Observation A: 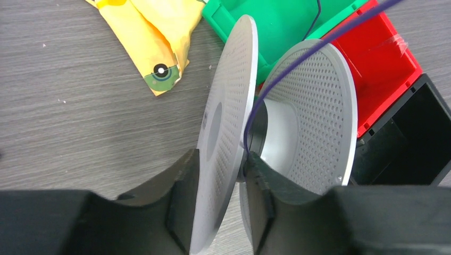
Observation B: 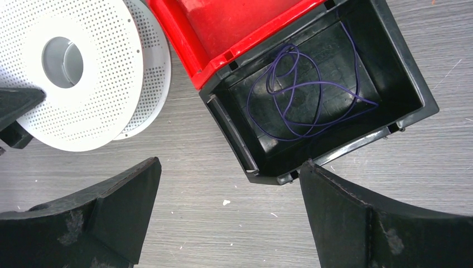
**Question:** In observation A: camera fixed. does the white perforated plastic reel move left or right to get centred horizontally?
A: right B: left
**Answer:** B

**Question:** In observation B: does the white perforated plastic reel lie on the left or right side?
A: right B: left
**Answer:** B

